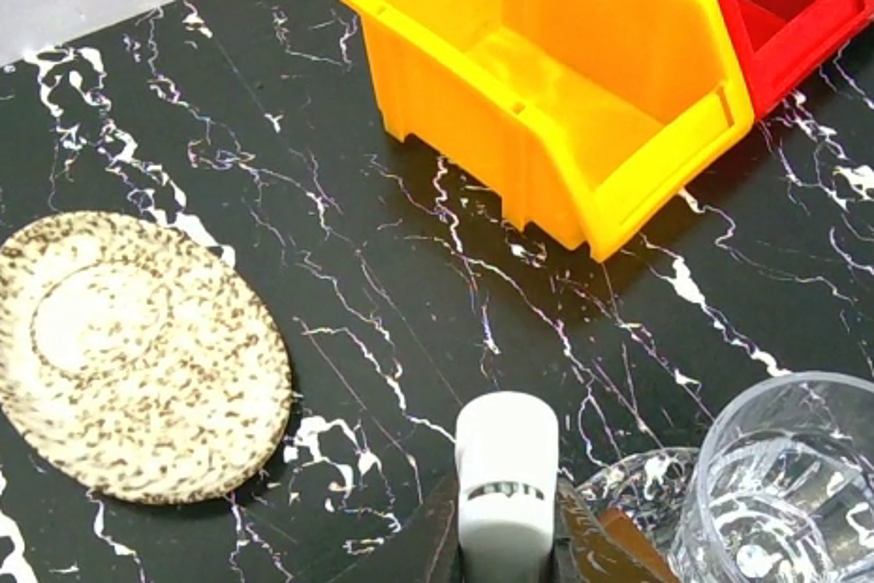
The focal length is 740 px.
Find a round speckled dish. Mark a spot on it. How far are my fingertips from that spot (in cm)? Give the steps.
Where the fingertips would meet: pixel (506, 497), depth: about 14.9 cm
Round speckled dish: pixel (134, 358), depth: about 33.6 cm
Forward = object depth - fingertip depth = 33.6 - 14.9 = 18.7 cm
Right of the fingertips: about -17.4 cm
Down from the fingertips: about -3.9 cm
Distance = sqrt(forward^2 + right^2 + down^2) = sqrt(18.7^2 + (-17.4)^2 + (-3.9)^2) = 25.8 cm
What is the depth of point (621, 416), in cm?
32.9
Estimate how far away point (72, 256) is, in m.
0.361
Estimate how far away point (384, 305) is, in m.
0.355
